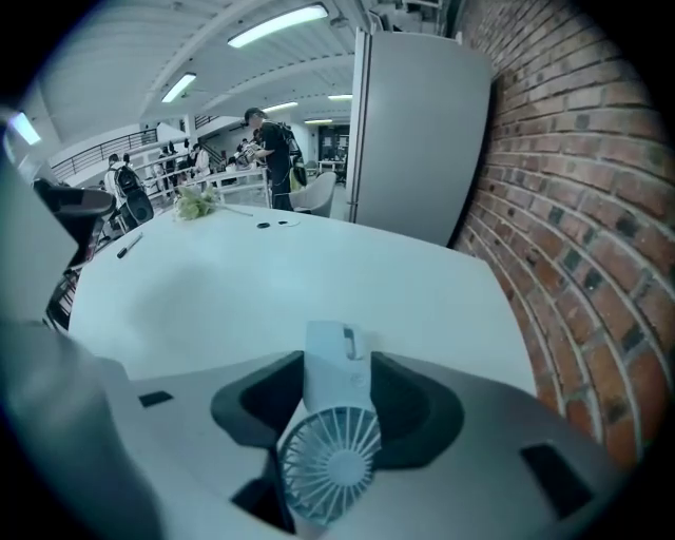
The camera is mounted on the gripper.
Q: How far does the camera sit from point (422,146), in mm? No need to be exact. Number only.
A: 499
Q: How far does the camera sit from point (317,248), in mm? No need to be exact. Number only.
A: 285
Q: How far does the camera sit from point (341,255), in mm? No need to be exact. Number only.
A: 271
